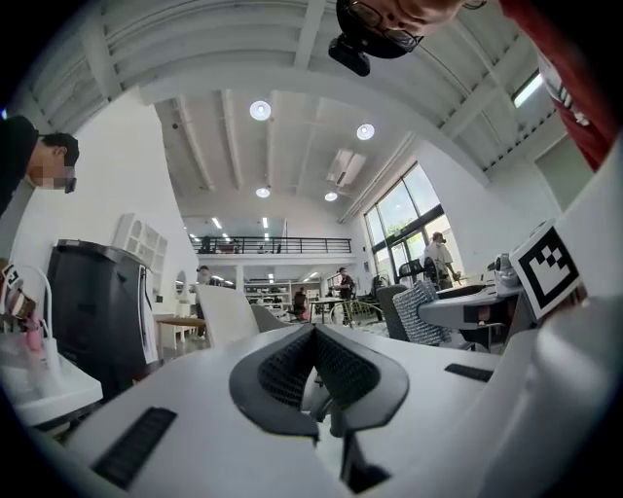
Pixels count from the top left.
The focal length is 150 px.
Prompt: Please report the distance between the lens and the spot at <229, 241>.
Response: 526 centimetres

Prompt: Please report the distance between the lens and the spot at <317, 266>.
Response: 594 centimetres

Prompt: Please report the distance between the lens and the spot at <272, 317>.
Response: 96 centimetres

Prompt: Please report the distance between the lens and the spot at <295, 162>.
Response: 489 centimetres

Prompt: Please report the distance between the lens and the spot at <281, 206>.
Response: 601 centimetres

Prompt: Please report the distance between the lens and the spot at <260, 265>.
Response: 520 centimetres

Prompt: What distance is the spot at <248, 155> from the camera at?
Response: 448 centimetres

Prompt: I need the actual distance from the spot at <229, 241> to the spot at <248, 155>, not the on-screen one.
Response: 330 centimetres

